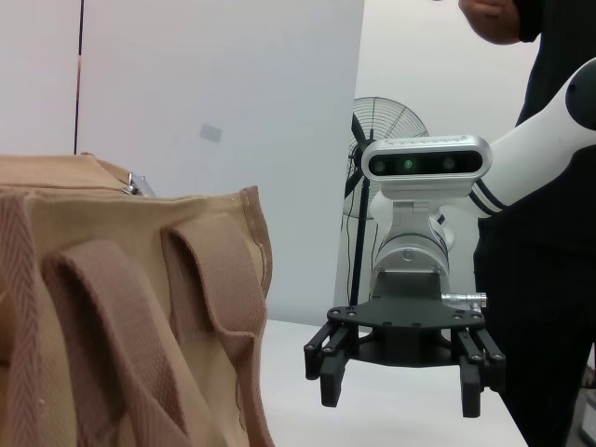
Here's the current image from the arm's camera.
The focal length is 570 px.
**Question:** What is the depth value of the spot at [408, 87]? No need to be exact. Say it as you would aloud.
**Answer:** two hundred forty-eight centimetres

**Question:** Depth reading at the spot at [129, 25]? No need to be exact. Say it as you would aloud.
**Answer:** eighty-two centimetres

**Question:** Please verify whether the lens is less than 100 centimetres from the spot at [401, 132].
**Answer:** nope

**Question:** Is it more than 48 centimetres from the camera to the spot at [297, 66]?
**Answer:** yep

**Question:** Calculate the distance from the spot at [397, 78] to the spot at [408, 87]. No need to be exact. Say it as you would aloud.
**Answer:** six centimetres

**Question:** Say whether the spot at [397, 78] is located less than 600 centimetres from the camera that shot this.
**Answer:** yep

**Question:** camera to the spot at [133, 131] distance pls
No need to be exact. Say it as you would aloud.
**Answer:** eighty-four centimetres

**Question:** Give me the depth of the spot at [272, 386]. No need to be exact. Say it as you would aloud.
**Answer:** sixty-one centimetres

